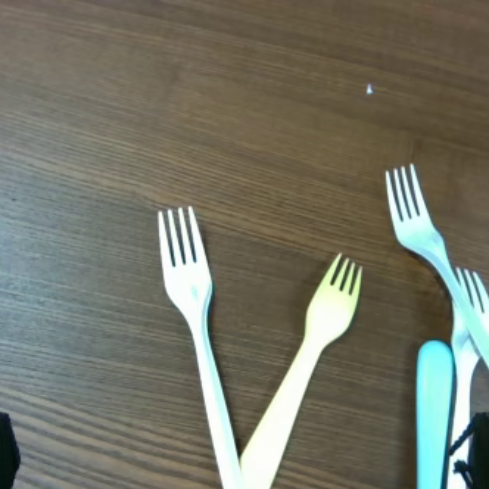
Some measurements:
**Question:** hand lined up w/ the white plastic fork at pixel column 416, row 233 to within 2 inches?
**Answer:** no

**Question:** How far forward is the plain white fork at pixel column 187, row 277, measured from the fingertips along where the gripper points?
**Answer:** about 7 inches

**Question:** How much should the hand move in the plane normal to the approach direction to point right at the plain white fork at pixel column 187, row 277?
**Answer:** 1 inch left, 2 inches down

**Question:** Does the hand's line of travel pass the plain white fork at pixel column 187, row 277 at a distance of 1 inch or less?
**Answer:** no

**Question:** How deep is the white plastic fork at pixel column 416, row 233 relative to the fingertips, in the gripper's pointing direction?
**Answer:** about 8 inches

